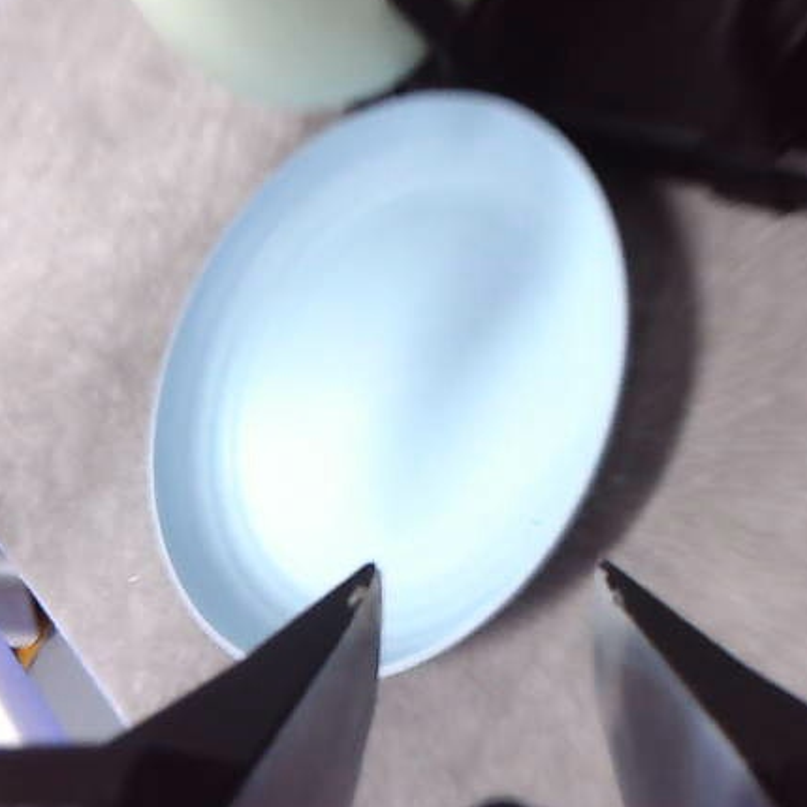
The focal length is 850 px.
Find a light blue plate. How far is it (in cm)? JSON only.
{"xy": [388, 369], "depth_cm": 30.6}
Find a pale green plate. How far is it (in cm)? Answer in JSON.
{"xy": [277, 27], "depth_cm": 24.8}
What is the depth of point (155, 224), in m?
0.43
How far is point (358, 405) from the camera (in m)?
0.31
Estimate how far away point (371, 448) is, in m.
0.30
